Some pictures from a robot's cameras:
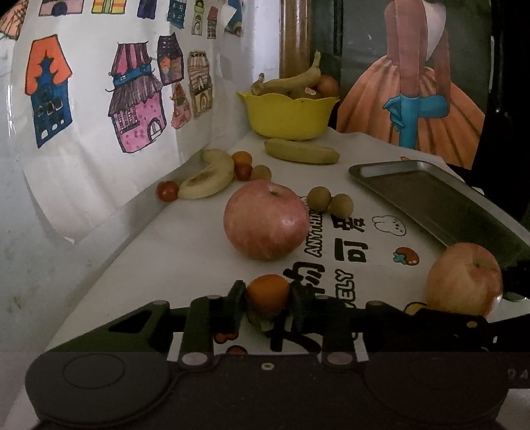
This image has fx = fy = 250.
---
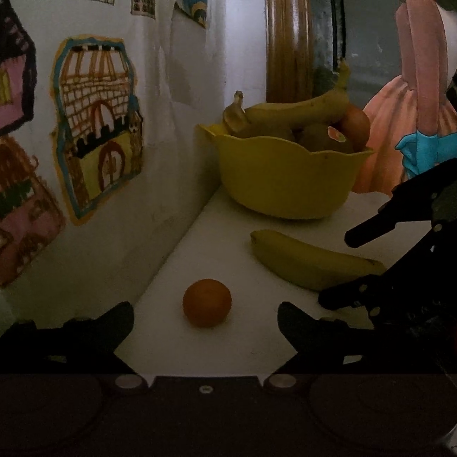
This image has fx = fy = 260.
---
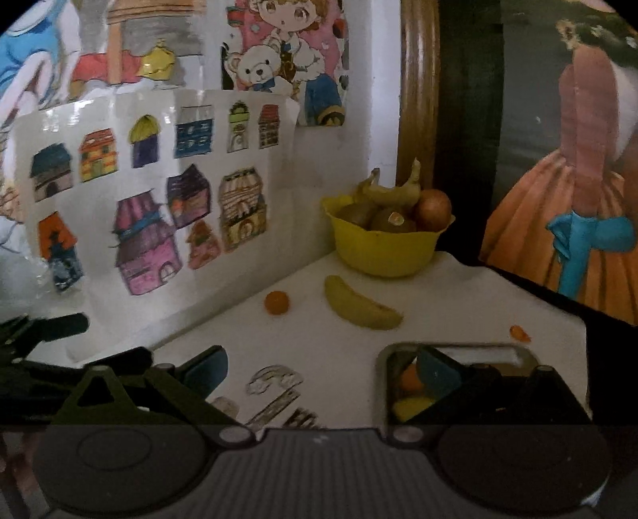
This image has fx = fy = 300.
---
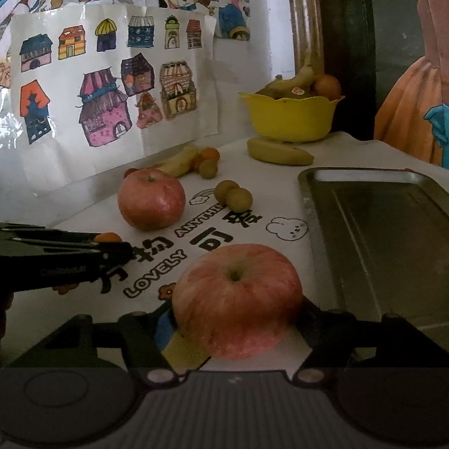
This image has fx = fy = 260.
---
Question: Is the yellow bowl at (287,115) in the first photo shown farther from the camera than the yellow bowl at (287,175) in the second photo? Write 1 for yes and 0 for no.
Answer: 1

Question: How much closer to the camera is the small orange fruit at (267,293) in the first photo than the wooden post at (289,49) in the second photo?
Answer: 175 mm

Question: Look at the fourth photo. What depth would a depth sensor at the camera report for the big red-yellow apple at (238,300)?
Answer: Approx. 102 mm

